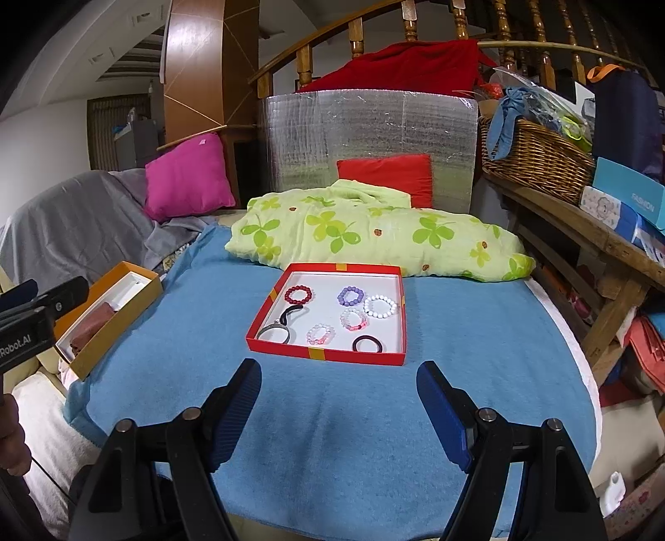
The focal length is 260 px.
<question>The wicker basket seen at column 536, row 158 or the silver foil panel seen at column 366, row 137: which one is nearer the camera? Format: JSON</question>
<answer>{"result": "wicker basket"}</answer>
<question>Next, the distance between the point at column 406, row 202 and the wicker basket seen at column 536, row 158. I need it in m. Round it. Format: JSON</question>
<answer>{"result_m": 0.48}</answer>
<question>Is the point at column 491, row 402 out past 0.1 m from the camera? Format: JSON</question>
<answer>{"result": true}</answer>
